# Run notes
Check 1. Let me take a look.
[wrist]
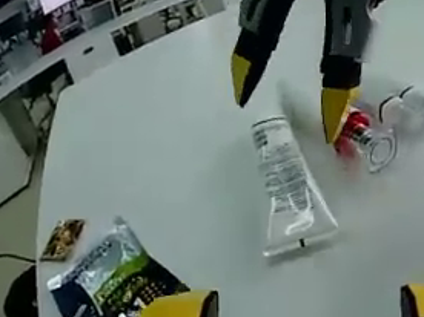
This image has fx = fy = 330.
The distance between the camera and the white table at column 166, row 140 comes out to 45.2 centimeters.
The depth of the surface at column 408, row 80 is 35.6 centimeters.
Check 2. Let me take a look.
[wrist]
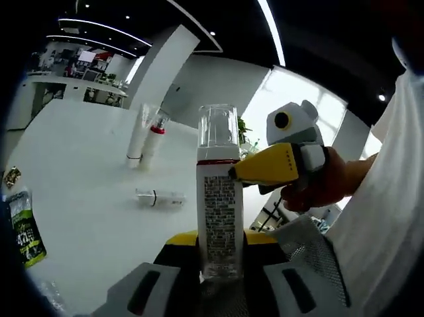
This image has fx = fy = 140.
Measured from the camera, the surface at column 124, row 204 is 22.7 centimeters away.
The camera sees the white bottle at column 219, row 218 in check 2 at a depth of 8.3 centimeters.
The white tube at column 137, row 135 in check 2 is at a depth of 29.9 centimeters.
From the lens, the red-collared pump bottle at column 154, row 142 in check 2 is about 35.2 centimeters away.
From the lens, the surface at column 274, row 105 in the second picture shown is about 235.6 centimeters away.
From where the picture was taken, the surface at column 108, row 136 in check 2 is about 39.5 centimeters away.
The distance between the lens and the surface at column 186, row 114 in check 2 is 303.3 centimeters.
